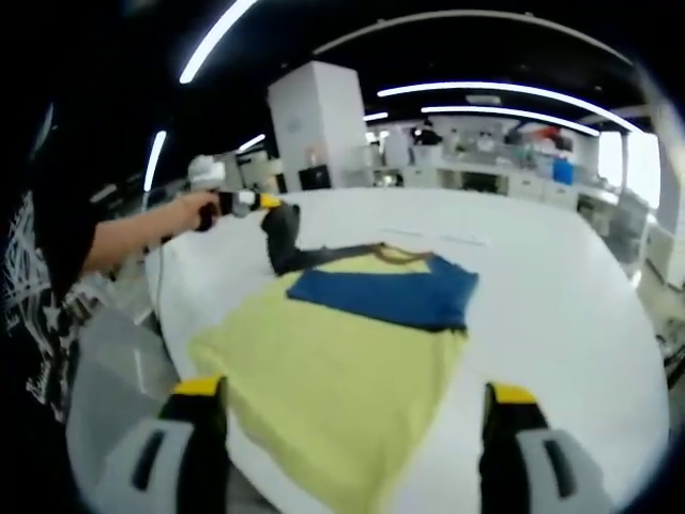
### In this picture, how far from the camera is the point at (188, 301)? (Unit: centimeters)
43.8 cm

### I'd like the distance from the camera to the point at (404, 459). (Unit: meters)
0.142 m

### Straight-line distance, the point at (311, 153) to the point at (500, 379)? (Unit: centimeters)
306.9 cm

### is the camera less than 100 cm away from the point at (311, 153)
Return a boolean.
False

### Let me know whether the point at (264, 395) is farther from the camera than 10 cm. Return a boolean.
True

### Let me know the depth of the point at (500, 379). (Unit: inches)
7.3 in

